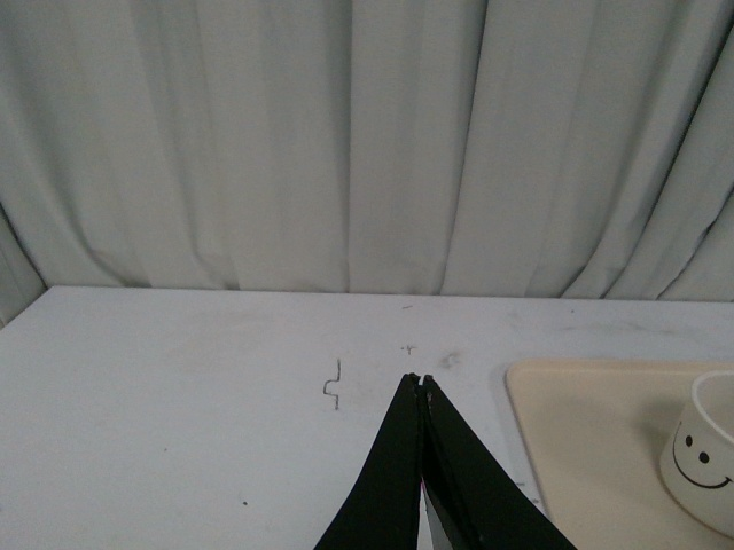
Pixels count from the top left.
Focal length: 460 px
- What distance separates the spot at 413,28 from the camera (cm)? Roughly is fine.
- 40 centimeters.
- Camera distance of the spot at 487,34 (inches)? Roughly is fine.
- 16 inches.
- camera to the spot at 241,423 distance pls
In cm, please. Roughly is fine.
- 42 centimeters.
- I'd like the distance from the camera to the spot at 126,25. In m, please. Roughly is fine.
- 0.40 meters.
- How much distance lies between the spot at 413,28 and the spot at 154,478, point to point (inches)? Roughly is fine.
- 17 inches.
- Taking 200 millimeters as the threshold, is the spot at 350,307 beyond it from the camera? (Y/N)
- Y.
